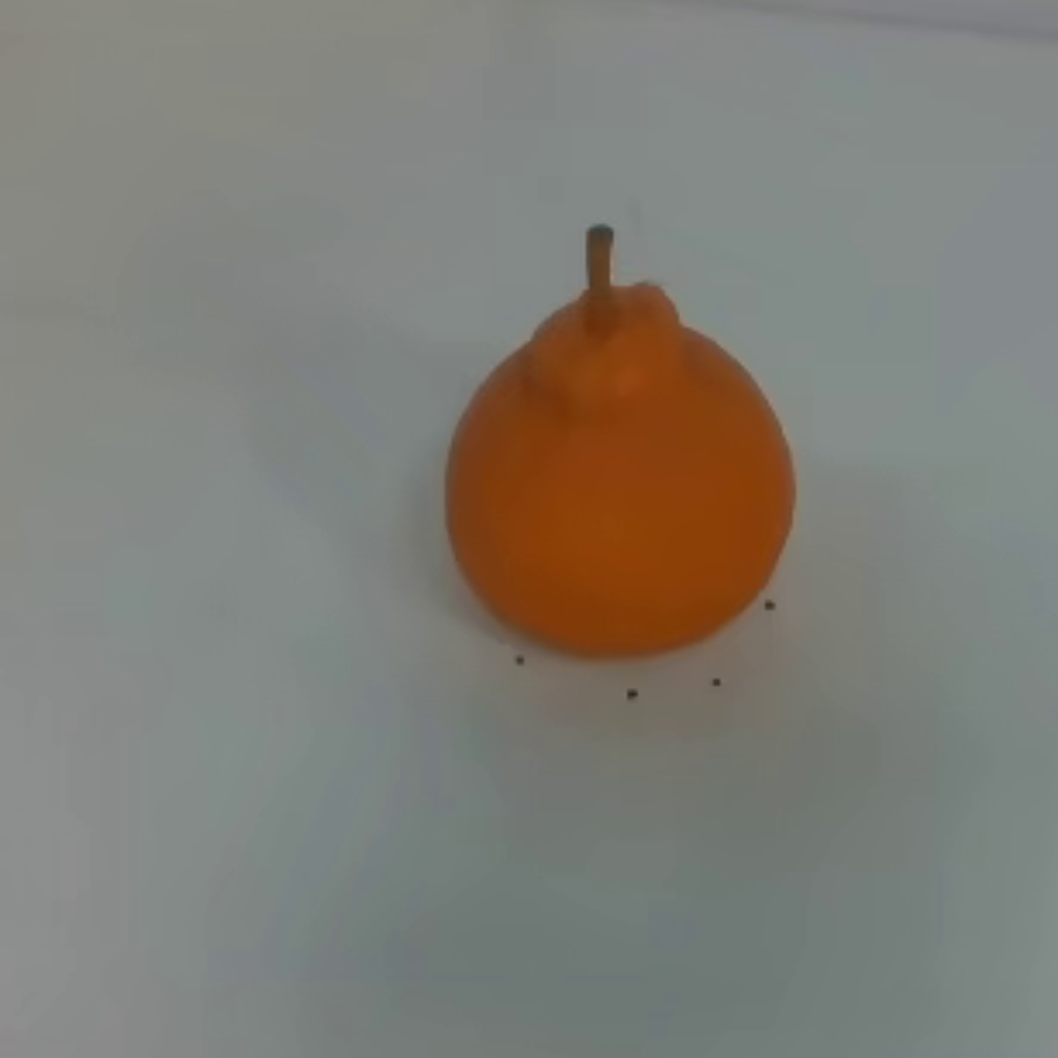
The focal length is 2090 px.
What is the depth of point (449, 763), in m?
0.455
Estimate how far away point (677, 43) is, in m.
0.638
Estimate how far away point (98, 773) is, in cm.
44.9
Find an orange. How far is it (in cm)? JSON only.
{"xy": [618, 491], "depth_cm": 42.6}
